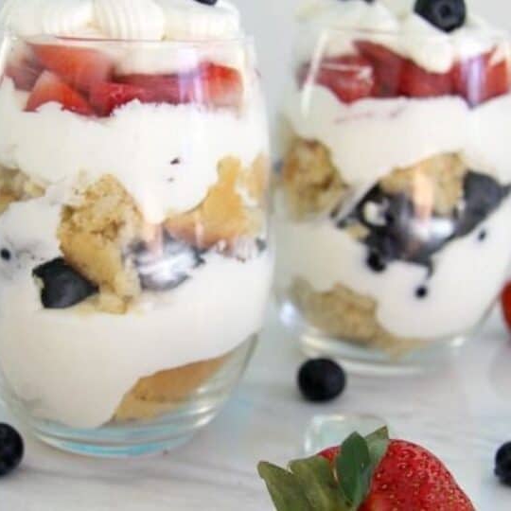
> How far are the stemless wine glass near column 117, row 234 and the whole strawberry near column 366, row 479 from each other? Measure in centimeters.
10.3 centimetres
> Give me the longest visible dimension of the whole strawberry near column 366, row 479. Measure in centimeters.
4.6 centimetres
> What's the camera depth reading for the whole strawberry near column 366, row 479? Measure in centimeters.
40.1 centimetres
